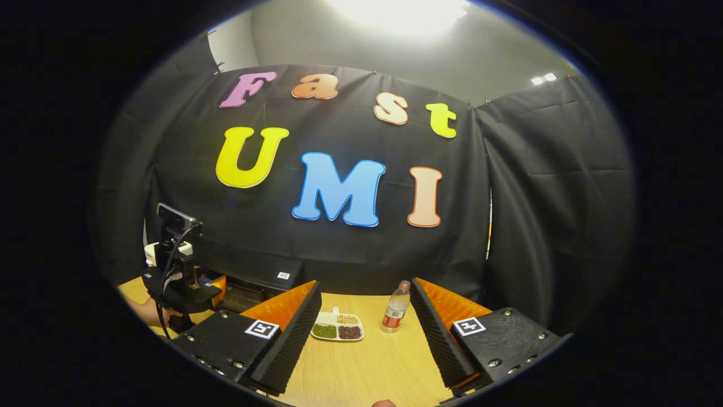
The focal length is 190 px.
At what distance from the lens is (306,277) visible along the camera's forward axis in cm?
63.1

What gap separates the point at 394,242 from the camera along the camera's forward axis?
0.691 m

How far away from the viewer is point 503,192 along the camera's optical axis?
2.323 ft

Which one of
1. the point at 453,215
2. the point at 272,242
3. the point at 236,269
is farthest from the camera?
the point at 453,215

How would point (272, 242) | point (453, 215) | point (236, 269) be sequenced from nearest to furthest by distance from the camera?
point (236, 269) < point (272, 242) < point (453, 215)

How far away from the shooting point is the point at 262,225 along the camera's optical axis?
0.611m

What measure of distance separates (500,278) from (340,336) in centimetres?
74.7

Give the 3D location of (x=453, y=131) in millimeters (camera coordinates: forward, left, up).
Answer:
(805, -487, 458)

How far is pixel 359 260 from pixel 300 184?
1.287ft

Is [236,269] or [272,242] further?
[272,242]

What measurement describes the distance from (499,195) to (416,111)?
0.648 metres

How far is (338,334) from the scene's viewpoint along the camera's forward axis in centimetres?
39.1

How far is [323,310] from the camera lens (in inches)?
20.74

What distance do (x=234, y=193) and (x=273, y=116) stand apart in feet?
1.345

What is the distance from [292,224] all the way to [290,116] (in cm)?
52.3

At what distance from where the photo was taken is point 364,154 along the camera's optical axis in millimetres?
693

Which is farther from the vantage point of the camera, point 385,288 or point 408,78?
point 408,78

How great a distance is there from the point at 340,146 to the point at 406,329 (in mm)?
793

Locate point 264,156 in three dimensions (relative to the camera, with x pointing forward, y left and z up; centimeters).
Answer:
(61.9, 38.9, 23.1)

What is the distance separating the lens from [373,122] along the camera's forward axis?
71.8cm

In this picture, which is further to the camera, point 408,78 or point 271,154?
point 408,78

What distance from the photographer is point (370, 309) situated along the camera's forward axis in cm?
57.1

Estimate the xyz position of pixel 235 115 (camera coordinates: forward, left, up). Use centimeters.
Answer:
(59.5, 60.6, 50.1)
